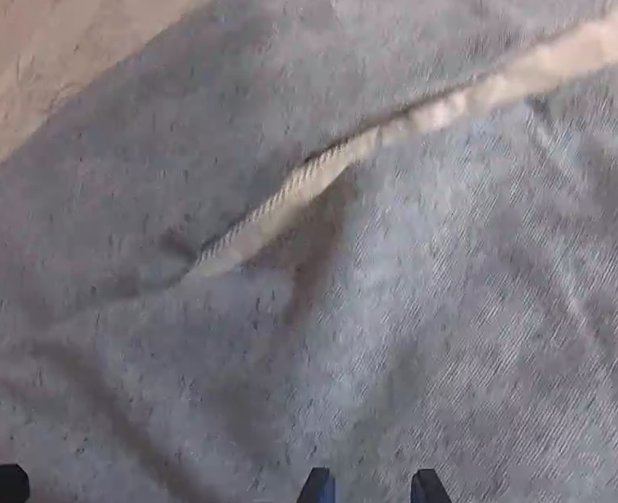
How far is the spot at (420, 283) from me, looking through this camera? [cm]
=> 22.8 centimetres from the camera.
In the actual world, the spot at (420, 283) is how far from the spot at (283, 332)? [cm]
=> Close to 6.1 centimetres.
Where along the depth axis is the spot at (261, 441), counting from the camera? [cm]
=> Roughly 23.1 centimetres from the viewpoint.
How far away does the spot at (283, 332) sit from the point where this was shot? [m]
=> The depth is 0.246 metres.
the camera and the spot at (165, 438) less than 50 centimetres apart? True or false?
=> true
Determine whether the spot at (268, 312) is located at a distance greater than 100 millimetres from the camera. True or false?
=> true
